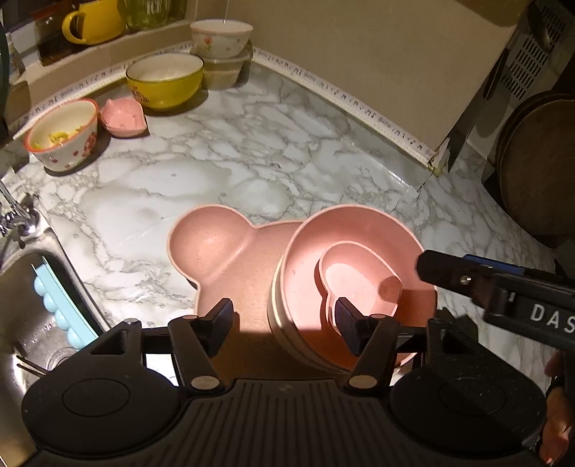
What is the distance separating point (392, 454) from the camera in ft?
0.120

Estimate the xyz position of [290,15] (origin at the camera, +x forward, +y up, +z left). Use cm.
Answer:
(34.5, 38.7, -1.1)

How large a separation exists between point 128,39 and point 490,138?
0.754 meters

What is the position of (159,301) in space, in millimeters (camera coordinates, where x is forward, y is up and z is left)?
(236, -59, 121)

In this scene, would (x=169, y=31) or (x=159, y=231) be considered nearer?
(x=159, y=231)

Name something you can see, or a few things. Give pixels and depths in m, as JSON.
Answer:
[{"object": "bear plate", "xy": [222, 251], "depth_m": 0.231}, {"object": "big bowl", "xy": [374, 229], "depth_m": 0.188}, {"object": "marble desk", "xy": [187, 179], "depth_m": 0.317}, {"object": "small bowl", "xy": [359, 273], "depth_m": 0.210}]

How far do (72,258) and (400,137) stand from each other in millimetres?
484

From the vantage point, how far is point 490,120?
42.3 centimetres

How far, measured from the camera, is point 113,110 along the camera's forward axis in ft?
1.091

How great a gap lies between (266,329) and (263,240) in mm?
77

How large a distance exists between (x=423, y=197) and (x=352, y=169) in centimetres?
13.8

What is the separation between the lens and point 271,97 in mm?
465

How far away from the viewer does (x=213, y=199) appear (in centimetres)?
31.1

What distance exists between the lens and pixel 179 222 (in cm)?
21.7

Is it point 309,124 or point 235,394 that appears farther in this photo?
point 309,124

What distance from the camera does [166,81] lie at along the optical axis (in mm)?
308

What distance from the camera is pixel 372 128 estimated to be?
38.7cm

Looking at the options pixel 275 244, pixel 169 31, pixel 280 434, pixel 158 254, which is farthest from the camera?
pixel 169 31
